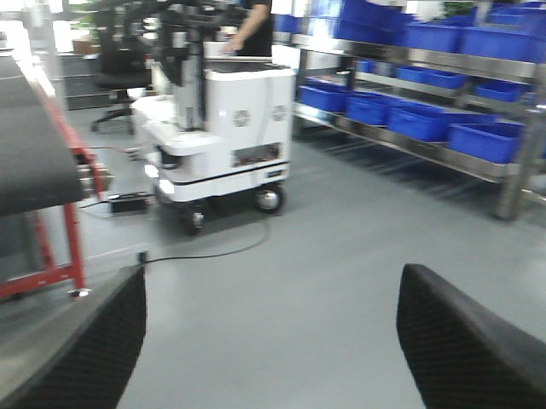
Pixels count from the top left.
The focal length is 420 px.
please estimate depth for the point at [225, 89]
6.6ft.
Please determine how far apart the point at [177, 73] and the person at [257, 25] are.
2.5ft.
I want to know how far the person at [257, 25] is from the camera.
8.3ft.
